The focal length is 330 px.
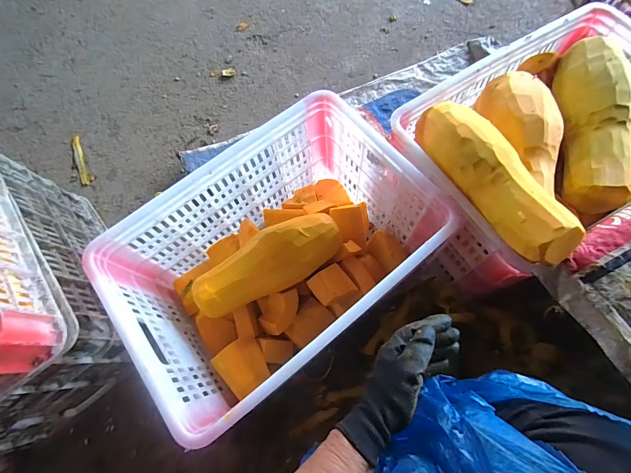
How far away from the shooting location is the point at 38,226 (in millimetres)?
581

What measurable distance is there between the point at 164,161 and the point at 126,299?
1.595ft

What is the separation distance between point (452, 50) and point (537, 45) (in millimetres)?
376

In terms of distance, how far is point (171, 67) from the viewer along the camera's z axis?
0.991m

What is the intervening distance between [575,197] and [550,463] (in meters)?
0.421

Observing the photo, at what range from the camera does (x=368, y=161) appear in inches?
24.14

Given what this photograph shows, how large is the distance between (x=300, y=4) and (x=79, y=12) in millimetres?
742

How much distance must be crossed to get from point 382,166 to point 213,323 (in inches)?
17.78

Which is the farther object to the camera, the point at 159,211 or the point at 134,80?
the point at 134,80

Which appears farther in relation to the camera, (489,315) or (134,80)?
(134,80)

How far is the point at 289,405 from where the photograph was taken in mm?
647

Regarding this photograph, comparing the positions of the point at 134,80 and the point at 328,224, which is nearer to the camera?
the point at 328,224

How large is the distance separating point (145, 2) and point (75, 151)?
60.6 cm

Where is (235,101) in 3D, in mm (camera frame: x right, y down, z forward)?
(-229, -391, 945)

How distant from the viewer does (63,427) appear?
65.0 centimetres

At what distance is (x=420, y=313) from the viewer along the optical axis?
71.6 centimetres

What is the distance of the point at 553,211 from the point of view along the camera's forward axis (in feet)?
1.364

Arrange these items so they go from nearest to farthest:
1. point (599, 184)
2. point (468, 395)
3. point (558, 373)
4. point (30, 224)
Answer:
point (468, 395) < point (599, 184) < point (30, 224) < point (558, 373)

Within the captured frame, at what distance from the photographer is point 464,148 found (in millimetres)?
486

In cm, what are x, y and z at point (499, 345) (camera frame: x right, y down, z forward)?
(38.0, 22.4, 67.7)

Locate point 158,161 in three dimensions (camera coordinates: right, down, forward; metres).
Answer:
(-0.420, -0.201, 0.880)

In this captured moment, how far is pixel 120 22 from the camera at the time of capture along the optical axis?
3.503ft

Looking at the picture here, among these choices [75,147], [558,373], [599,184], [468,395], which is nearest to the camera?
[468,395]
